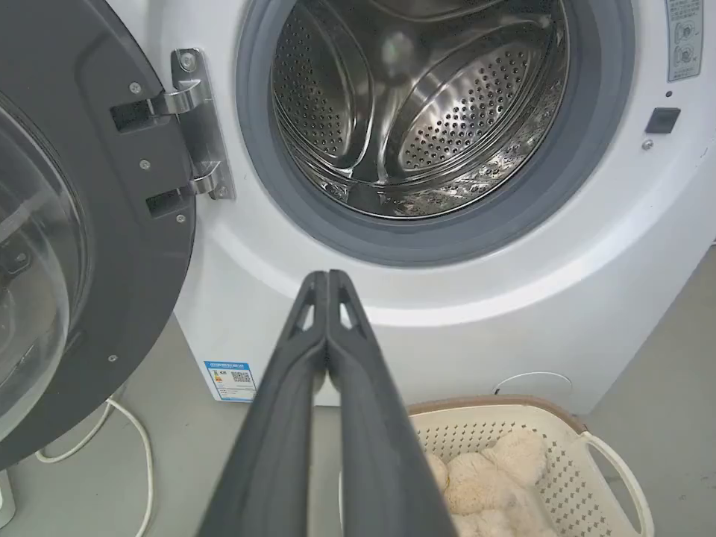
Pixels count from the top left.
The z-distance from the camera to the point at [68, 401] is 32.3 cm.
When the point at [260, 136] and the point at [470, 465] are compared by camera distance, the farther is the point at [470, 465].
The depth at the point at [9, 375] is 27.3 cm.
